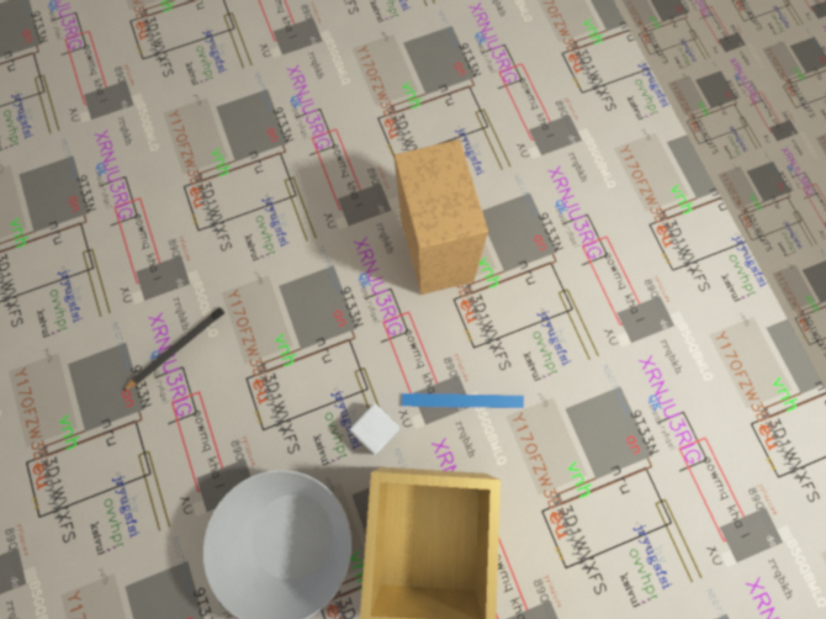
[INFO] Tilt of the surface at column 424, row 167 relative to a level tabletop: 0 deg
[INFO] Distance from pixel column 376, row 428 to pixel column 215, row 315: 0.165 meters
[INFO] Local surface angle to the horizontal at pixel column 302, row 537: 0 deg
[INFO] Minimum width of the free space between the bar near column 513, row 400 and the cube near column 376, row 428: 0.013 meters
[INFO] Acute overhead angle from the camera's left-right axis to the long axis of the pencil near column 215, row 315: 42 deg
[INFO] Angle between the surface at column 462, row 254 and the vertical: 0 deg
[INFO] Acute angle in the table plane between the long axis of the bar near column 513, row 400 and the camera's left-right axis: 1 deg
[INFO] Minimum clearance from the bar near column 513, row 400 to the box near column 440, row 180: 0.082 meters
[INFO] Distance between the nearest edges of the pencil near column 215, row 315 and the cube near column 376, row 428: 0.144 meters
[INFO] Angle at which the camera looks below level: 76 deg
